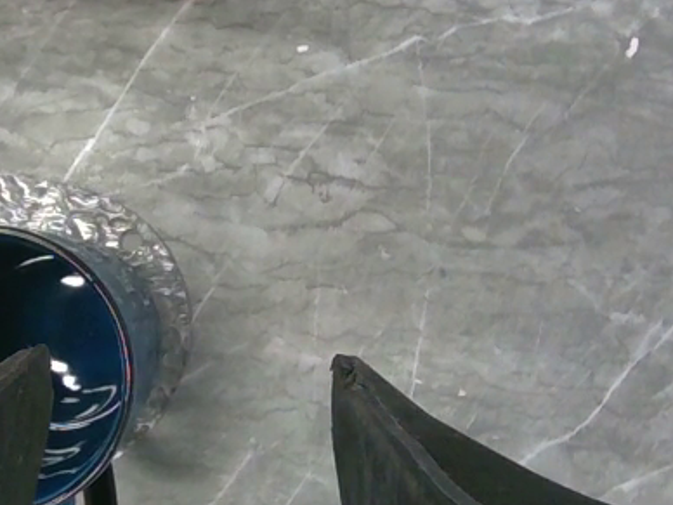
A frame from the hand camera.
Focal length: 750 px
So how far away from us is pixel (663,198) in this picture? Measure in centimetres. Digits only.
32.0
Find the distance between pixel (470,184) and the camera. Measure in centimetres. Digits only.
31.4
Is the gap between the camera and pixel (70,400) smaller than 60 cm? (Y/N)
Y
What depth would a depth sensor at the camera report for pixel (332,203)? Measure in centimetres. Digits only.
30.9
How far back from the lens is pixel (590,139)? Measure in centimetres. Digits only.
31.8
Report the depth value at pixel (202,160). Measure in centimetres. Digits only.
30.4
